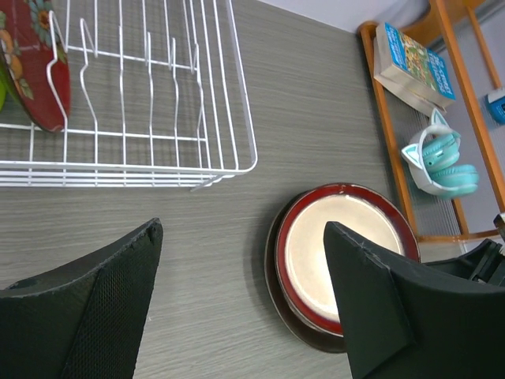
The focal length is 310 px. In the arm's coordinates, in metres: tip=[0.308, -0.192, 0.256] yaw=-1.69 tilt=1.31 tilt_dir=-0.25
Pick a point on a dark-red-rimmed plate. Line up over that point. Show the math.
Dark-red-rimmed plate: at (349, 204)
Where the gripper would land: (151, 282)
Offset right in the picture ≈ 0.265 m
Offset up in the picture ≈ 0.121 m
Picture right, in the arm's axes = (cos(yaw), sin(yaw)) = (cos(-1.69), sin(-1.69)) = (-0.119, -0.993)
Picture up, in the arm's axes = (-sin(yaw), cos(yaw)) = (0.993, -0.119)
Move = offset right × picture right + offset up × picture up = 0.265 × (-0.119, -0.993) + 0.121 × (0.993, -0.119) = (0.089, -0.278) m
Target = tip + move = (0.308, -0.192) + (0.089, -0.278) = (0.397, -0.470) m
Length of the move = √(0.089² + (-0.278)²) = 0.292 m
Lined up before the move (within 0.02 m)? 0.292 ≥ 0.02, so no
